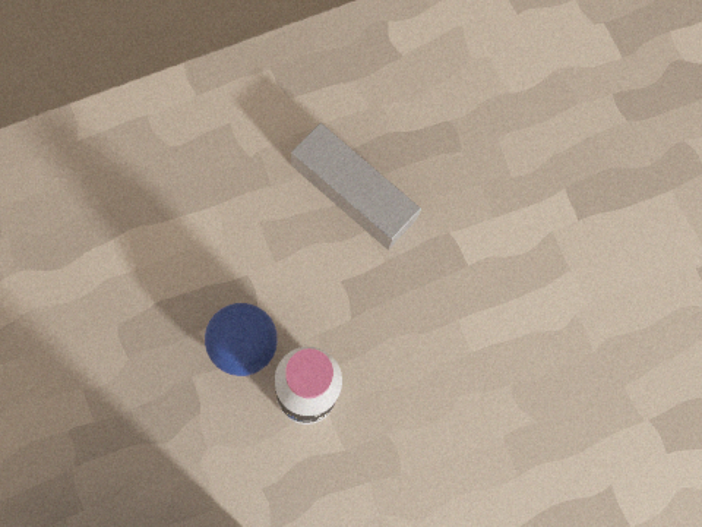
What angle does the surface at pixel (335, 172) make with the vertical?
90°.
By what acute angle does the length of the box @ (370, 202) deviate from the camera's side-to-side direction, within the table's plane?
42°.
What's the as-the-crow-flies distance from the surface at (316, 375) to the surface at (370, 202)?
176 millimeters.
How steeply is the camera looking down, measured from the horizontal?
75°.
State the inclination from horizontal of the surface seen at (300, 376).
0°.
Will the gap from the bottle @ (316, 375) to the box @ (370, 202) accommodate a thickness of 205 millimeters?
No.
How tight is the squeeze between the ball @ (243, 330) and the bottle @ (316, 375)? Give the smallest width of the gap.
12 millimeters.
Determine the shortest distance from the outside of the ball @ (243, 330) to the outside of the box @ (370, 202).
105 millimeters.
